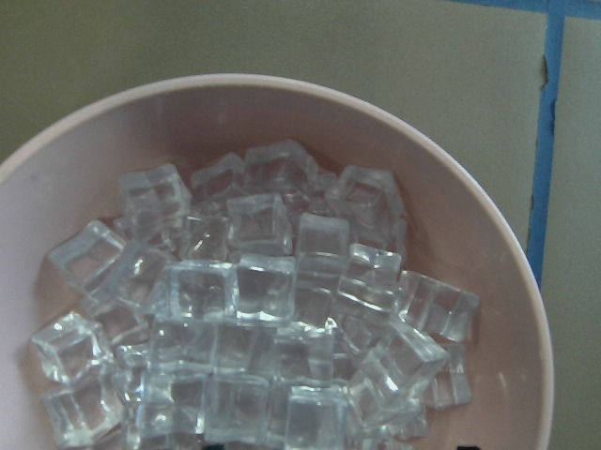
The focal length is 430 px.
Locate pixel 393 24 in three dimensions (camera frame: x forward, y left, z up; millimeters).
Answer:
(232, -49, 107)

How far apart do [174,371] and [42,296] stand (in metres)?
0.06

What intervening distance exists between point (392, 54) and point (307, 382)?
0.562ft

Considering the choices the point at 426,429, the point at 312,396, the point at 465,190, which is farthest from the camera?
the point at 426,429

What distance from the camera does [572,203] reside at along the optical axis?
0.24m

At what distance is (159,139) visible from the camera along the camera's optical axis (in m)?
0.16

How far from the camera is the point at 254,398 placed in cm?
17.0

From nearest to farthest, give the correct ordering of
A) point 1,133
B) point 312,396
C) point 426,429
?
point 312,396
point 426,429
point 1,133

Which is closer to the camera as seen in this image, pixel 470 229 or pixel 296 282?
pixel 470 229

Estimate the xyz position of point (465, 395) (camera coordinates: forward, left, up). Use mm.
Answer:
(176, -66, -70)

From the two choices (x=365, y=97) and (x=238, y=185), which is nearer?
(x=238, y=185)

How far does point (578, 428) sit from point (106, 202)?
0.28 meters

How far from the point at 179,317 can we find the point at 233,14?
157 mm

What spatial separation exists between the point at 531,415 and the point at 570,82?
7.36 inches

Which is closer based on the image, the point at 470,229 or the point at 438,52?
the point at 470,229

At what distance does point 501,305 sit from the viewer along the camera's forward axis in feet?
0.51

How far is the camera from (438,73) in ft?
0.77

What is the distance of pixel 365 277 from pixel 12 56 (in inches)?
8.16

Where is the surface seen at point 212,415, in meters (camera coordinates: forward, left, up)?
(0.170, 0.035, -0.075)

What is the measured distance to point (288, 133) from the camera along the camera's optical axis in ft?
0.55

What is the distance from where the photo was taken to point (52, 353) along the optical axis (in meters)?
0.17

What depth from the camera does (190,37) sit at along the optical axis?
0.23 metres

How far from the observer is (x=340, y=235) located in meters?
0.17
